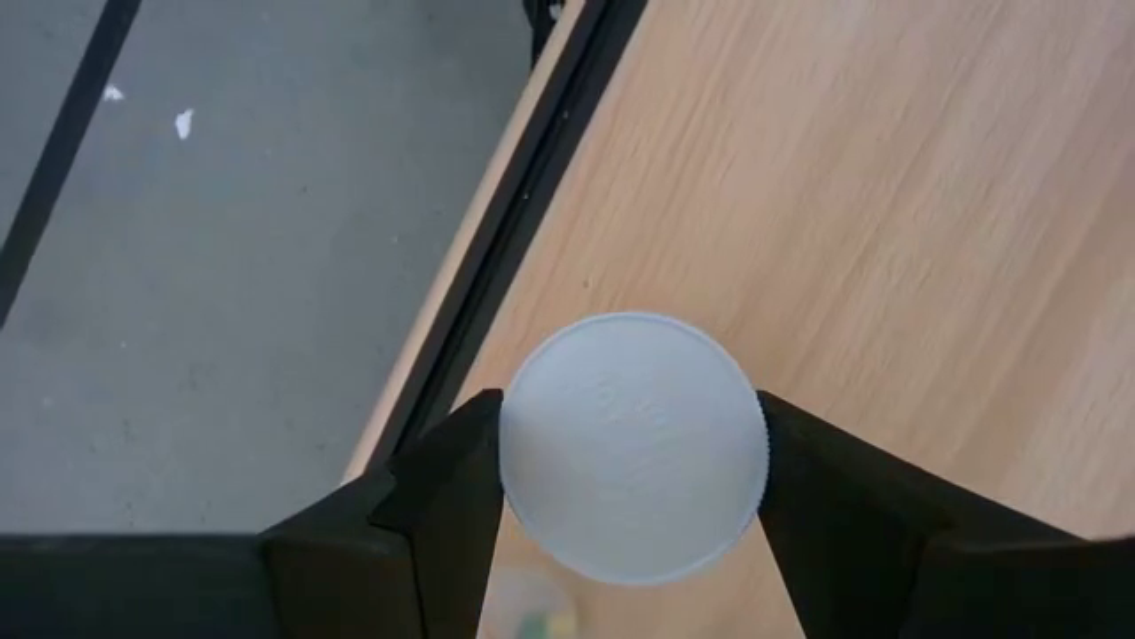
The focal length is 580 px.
(1) I'm about to grab the white cap seen at <632, 418>. How wide is it? Report lengths in meters. Return JSON.
Solution: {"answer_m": 0.042}
(2) Camera-to-white cap seen at <632, 418> range? Report lengths in meters. Return JSON.
Solution: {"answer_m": 0.088}
